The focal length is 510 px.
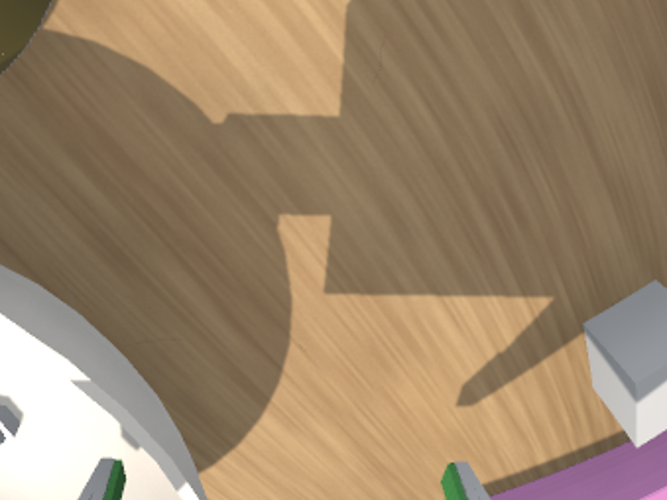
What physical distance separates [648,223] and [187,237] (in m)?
0.127

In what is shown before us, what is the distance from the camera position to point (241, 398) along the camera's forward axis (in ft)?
0.441

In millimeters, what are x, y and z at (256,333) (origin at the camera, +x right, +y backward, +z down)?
(-19, -127, 21)

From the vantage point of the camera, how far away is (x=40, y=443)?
128mm

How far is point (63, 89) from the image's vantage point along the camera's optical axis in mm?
95

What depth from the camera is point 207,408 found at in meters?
0.134

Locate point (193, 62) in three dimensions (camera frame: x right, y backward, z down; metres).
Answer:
(-0.028, -0.098, -0.040)

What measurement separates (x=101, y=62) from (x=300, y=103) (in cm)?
4.3

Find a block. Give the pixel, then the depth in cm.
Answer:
(650, 361), 11.7 cm

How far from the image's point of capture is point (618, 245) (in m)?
0.132

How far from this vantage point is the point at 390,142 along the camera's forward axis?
0.112 m

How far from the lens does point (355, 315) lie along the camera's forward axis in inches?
5.06

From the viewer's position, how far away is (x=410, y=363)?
0.137 meters
